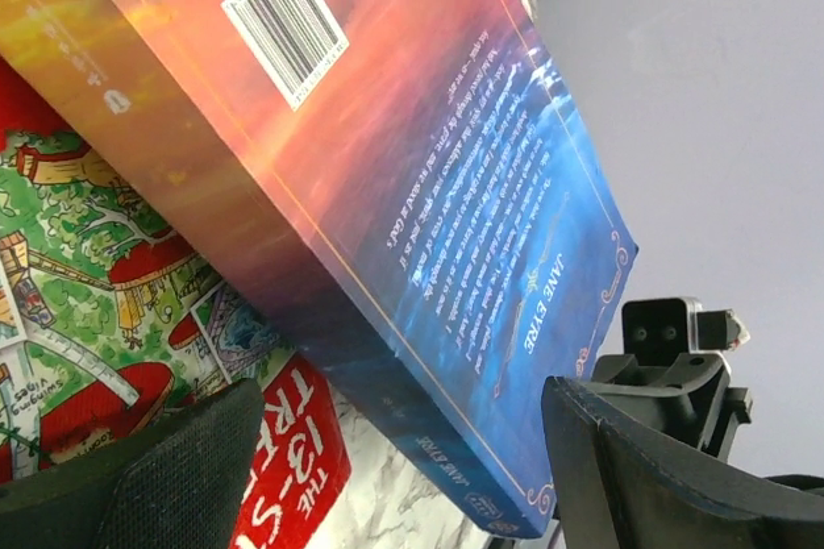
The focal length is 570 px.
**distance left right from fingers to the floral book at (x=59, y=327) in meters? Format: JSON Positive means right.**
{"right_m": -0.067}

